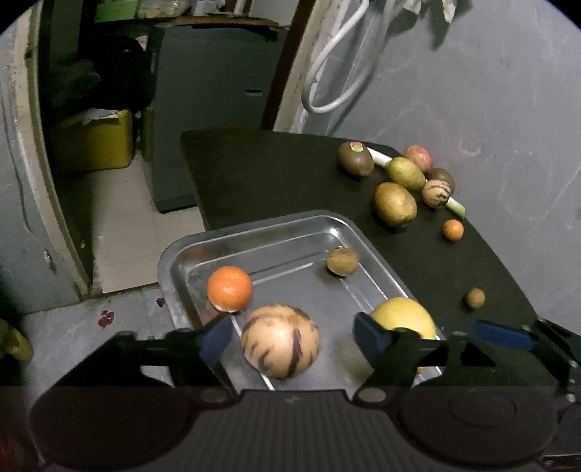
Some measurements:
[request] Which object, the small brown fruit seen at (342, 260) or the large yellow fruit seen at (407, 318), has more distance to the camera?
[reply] small brown fruit
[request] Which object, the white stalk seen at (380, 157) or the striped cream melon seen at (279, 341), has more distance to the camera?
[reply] white stalk
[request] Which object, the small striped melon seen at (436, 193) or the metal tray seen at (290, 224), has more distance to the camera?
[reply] small striped melon
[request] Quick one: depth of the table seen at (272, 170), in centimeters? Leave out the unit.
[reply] 34.1
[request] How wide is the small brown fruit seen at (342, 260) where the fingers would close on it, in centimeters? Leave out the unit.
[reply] 3.1
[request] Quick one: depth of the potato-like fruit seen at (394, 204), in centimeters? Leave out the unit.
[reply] 30.2
